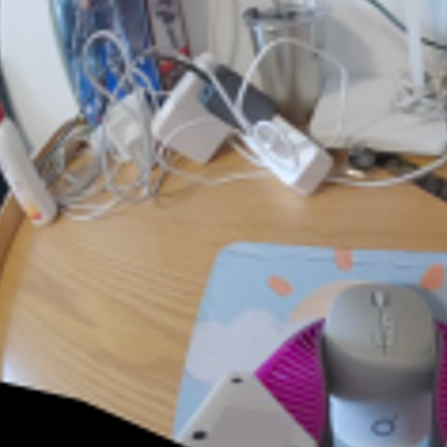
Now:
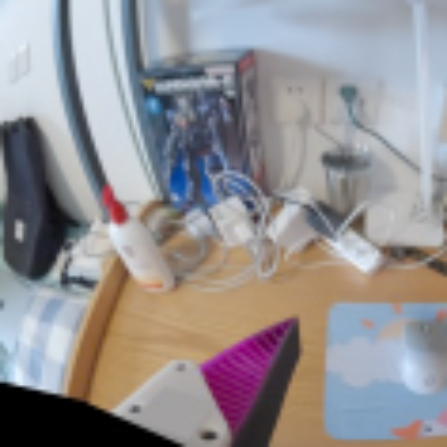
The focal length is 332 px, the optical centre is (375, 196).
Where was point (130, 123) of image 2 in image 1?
[56, 30]
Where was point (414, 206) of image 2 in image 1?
[400, 90]
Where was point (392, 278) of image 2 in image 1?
[344, 202]
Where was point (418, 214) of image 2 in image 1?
[404, 98]
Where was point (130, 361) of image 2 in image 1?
[6, 312]
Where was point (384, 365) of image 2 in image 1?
hidden
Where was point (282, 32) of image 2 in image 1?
out of view
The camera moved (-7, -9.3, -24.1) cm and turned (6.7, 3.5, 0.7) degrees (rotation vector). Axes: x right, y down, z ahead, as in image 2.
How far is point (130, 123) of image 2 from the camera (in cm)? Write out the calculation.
In image 1: (56, 30)
Lens distortion: too large to triangulate
Depth ≈ 51.4 cm
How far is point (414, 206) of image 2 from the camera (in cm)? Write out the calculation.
In image 1: (400, 90)
Lens distortion: small
Without the rotation = (400, 90) rotated by (-6.7, -3.5, -0.7) degrees = (378, 131)
Disparity in y = 131 - 206 = -75 px
Pixels from centre = 131 - 196 = -65 px
Depth = (focal length · move down - pixels from centre · move ahead) / disparity = (332 · (-9.3) - (-65) · (-24.1)) / (-75) = (-3087.6 - 1566.5) / (-75) = -4654.1 / (-75) = 62.1 cm
